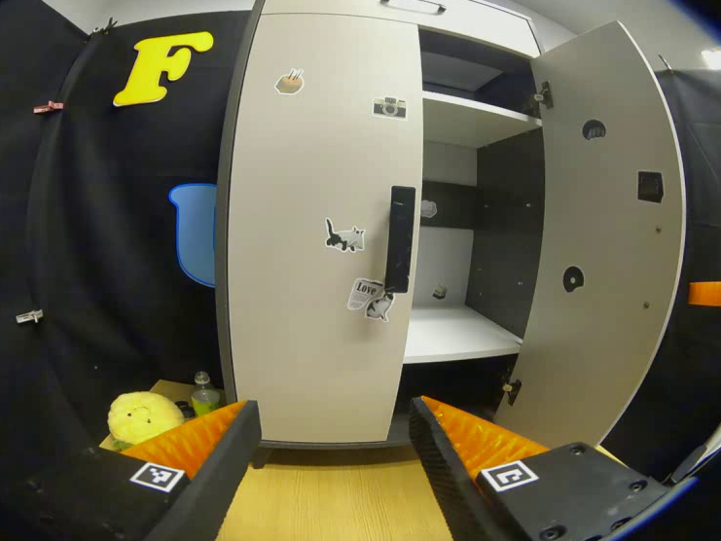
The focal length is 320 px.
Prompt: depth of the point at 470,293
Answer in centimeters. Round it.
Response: Looking through the camera, the point at 470,293 is about 74 cm away.

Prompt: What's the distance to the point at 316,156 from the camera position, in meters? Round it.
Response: The point at 316,156 lies at roughly 0.36 m from the camera.

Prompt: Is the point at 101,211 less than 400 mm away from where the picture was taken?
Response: No

